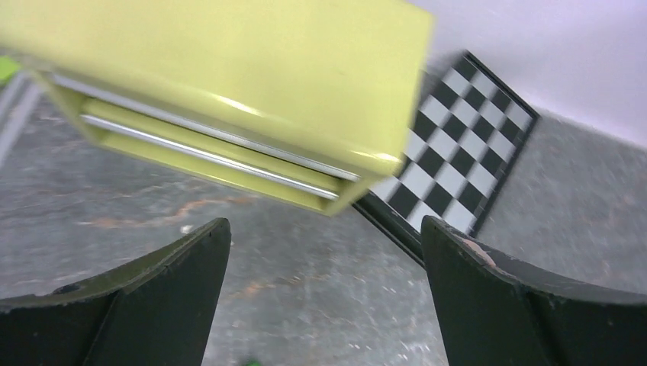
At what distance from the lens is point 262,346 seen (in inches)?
13.43

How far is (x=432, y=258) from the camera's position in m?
0.132

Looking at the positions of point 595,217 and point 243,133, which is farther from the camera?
point 595,217

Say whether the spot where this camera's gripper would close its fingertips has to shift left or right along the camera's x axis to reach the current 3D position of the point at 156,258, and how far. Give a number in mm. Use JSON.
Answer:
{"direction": "left", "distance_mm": 49}

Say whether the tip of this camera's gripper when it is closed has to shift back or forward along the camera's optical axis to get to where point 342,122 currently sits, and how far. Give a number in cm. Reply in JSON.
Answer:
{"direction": "forward", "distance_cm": 8.7}

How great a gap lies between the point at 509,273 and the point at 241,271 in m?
0.316

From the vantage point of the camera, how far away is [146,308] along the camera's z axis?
79 millimetres

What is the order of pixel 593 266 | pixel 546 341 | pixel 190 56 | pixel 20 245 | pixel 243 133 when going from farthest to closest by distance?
pixel 593 266
pixel 20 245
pixel 243 133
pixel 190 56
pixel 546 341

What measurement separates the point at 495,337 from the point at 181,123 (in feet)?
0.833

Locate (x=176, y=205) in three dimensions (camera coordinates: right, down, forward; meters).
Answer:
(-0.166, 0.023, 0.359)

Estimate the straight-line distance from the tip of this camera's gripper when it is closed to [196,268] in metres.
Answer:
0.059

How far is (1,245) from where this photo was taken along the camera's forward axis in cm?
30.4

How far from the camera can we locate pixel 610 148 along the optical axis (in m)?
0.606

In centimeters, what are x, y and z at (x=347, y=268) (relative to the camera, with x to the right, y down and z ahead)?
(2.2, 10.1, 39.2)

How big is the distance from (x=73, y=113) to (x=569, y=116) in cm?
73.3

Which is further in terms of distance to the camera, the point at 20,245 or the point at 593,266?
the point at 593,266

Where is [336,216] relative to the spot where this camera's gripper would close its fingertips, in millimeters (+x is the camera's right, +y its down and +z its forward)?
(11, 22, 259)

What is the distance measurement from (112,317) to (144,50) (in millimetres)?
197

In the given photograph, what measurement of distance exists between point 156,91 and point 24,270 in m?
0.238

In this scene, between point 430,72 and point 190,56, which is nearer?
point 190,56

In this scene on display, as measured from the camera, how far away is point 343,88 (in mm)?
240

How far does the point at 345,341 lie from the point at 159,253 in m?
0.315

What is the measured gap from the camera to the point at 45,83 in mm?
245

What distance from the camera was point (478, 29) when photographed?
47.5 centimetres

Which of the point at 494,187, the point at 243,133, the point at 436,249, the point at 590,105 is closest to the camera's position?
the point at 436,249

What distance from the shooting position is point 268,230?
0.379 m

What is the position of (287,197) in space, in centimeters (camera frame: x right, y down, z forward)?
(-4.8, 1.5, 38.4)
